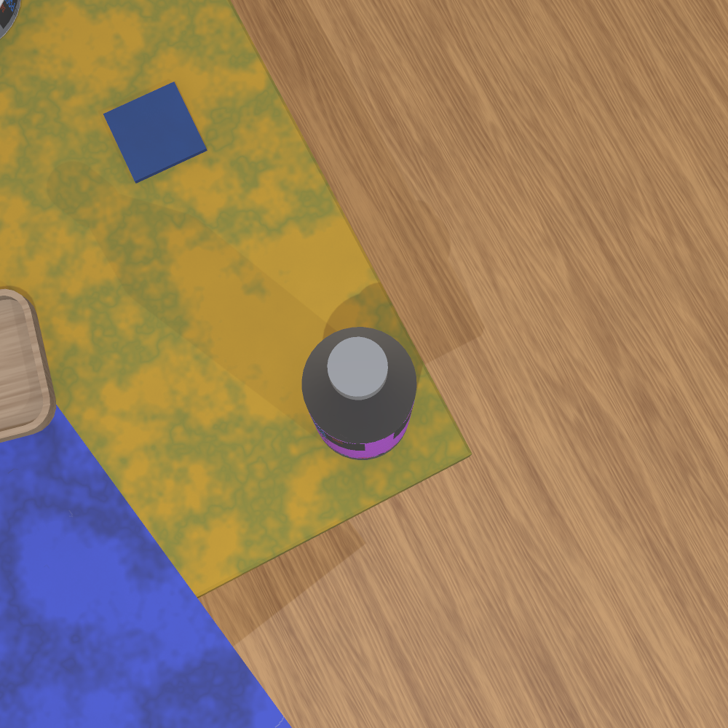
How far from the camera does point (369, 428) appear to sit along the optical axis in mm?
615

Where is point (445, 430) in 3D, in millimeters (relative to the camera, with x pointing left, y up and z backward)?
(-53, -43, -755)

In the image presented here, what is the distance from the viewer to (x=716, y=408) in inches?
61.21

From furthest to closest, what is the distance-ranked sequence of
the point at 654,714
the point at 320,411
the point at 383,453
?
the point at 654,714
the point at 383,453
the point at 320,411

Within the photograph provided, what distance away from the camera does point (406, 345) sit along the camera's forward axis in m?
0.765

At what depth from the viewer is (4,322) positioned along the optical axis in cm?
76.6

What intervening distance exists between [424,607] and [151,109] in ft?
2.975

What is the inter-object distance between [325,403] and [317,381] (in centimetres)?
1.3

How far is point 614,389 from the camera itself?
5.119 ft

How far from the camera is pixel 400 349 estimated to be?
0.626 metres

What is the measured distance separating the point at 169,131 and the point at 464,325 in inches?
33.15

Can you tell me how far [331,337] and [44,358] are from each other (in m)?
0.233

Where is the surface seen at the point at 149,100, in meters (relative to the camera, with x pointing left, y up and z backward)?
(0.146, 0.179, -0.789)

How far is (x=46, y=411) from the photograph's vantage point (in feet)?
2.444

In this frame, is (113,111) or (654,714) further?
(654,714)

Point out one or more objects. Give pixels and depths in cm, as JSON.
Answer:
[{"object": "tile", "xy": [155, 132], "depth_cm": 78.6}]

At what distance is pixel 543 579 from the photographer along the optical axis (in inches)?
59.86

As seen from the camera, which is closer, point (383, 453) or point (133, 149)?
point (383, 453)
